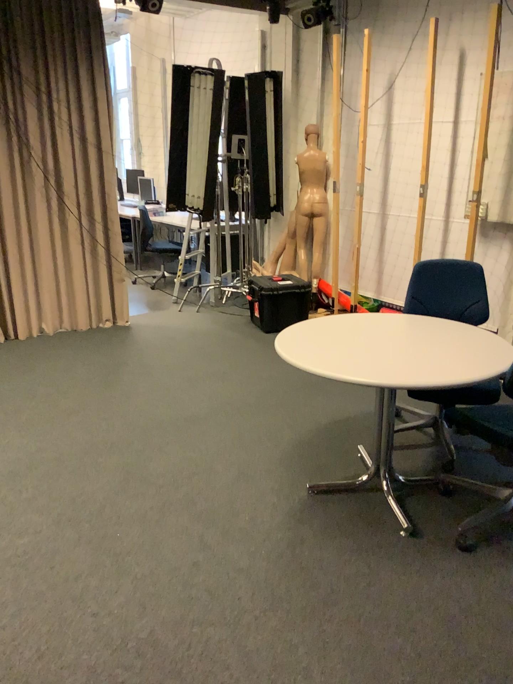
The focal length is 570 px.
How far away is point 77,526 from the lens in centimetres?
238

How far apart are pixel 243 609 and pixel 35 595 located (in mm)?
739

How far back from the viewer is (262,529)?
7.77ft

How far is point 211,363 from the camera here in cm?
423

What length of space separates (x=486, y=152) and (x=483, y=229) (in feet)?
1.74

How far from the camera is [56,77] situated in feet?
14.6

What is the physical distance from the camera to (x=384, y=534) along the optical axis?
234 centimetres

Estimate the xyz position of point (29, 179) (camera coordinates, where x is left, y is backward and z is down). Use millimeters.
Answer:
(1807, -4535, -1242)

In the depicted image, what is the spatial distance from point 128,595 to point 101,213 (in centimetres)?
362

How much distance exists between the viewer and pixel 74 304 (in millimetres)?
4969

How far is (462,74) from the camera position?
426 centimetres

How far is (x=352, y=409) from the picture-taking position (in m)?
3.52

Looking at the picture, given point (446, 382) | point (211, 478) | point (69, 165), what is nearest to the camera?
point (446, 382)

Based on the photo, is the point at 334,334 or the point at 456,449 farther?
the point at 456,449

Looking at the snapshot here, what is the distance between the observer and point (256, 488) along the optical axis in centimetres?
266

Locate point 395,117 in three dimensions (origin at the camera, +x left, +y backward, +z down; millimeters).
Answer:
(-1219, -4941, -1889)

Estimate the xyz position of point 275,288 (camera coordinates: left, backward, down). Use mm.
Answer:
(-171, -4914, -398)

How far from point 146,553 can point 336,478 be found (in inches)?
39.6

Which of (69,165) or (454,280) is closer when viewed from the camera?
(454,280)

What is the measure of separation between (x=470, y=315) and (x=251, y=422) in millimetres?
1361

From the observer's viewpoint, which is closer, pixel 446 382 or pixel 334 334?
pixel 446 382

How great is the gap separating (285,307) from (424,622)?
10.6 feet

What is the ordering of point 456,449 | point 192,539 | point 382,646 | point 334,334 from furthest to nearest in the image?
point 456,449
point 334,334
point 192,539
point 382,646
